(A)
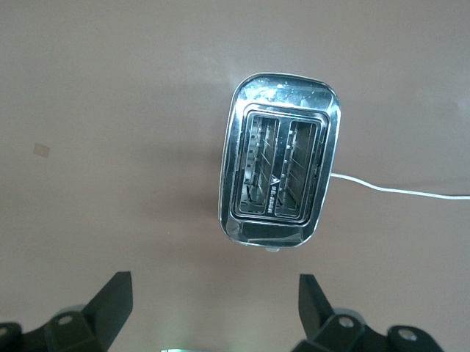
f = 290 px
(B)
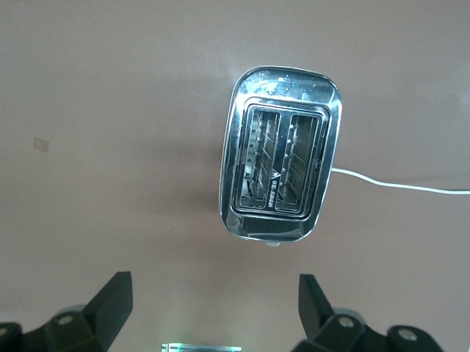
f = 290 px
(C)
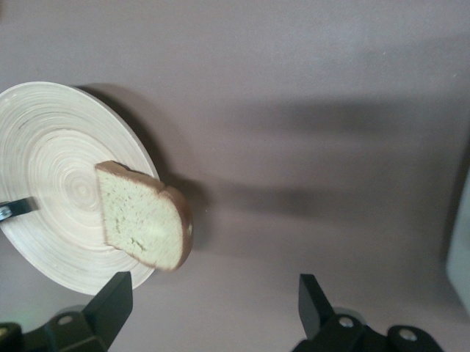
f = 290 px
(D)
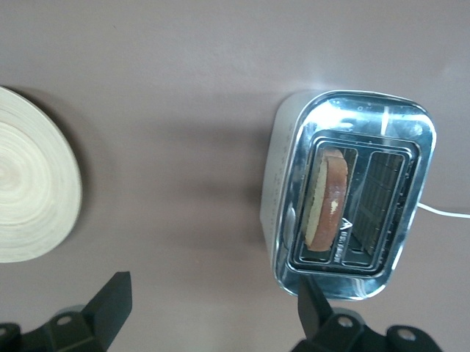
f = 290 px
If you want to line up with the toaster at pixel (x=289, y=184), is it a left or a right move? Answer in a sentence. I'd say right.
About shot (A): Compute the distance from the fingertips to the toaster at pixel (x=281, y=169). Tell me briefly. Looks like 0.261m.
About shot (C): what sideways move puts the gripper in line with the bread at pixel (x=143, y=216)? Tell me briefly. Should be 0.094m left.
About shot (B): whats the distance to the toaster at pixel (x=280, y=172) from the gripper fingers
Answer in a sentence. I'd put it at 0.260m.
